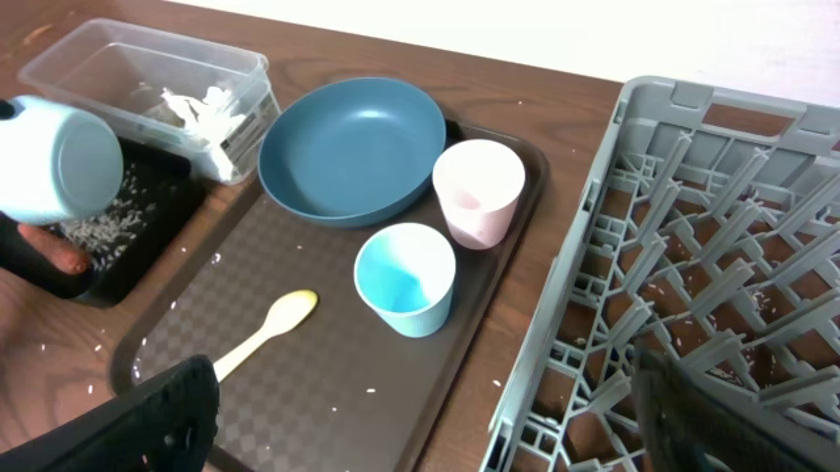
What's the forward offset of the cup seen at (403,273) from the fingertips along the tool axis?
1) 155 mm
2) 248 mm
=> 2
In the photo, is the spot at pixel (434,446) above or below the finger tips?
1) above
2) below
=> 2
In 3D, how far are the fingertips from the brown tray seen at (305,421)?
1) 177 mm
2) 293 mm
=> 2
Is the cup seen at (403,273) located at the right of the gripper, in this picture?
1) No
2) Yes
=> 1
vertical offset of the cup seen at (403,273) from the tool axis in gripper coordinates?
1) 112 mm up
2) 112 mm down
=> 2
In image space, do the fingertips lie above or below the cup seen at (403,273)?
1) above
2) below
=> 2
